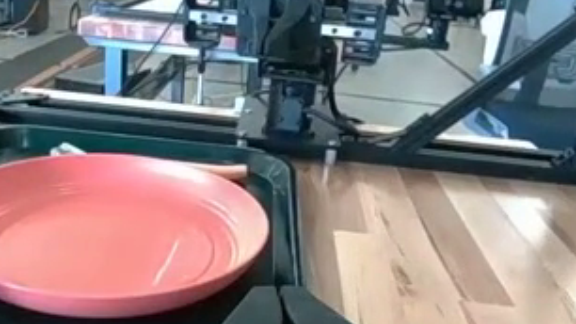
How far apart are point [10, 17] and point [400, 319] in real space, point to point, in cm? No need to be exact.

549 cm

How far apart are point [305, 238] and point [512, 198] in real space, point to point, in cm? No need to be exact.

29 cm

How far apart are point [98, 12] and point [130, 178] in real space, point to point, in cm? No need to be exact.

148 cm

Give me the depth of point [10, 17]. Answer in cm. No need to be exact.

514 cm

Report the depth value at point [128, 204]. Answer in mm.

543 mm

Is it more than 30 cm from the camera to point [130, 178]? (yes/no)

Yes

